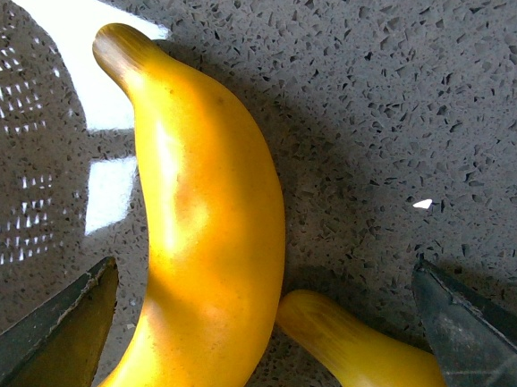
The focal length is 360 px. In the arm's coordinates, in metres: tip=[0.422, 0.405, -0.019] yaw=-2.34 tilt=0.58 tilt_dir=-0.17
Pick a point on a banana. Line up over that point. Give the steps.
Banana: at (211, 185)
Going straight down, the gripper lands at: (264, 268)
Error right in the image ≈ -0.010 m
Error up in the image ≈ 0.024 m
Image right, in the arm's axes = (cos(yaw), sin(yaw)) = (cos(-2.34), sin(-2.34)) = (-0.696, -0.718)
Image up, in the arm's axes = (-sin(yaw), cos(yaw)) = (0.718, -0.696)
Move = error right × image right + error up × image up = -0.010 × (-0.696, -0.718) + 0.024 × (0.718, -0.696) = (0.024, -0.010) m
New position = tip + move = (0.422, 0.405) + (0.024, -0.010) = (0.446, 0.395) m
Distance to move = √(0.024² + (-0.010)²) = 0.026 m
Already lined up (within 0.02 m)? 0.026 ≥ 0.02, so no
